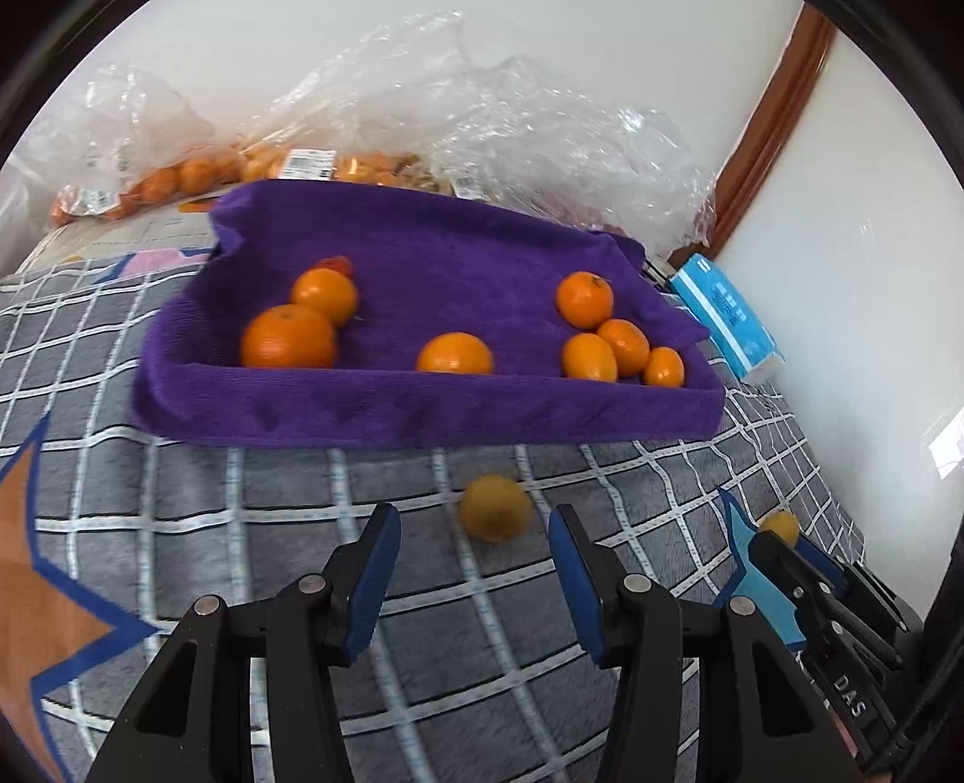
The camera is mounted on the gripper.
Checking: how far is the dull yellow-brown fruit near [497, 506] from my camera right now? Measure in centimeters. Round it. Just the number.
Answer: 13
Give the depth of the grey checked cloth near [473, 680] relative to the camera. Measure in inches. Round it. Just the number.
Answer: 4
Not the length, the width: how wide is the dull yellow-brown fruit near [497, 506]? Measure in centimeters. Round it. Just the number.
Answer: 3
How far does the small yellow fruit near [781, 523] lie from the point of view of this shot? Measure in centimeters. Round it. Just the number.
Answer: 13
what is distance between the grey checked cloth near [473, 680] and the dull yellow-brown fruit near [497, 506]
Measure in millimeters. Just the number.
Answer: 64
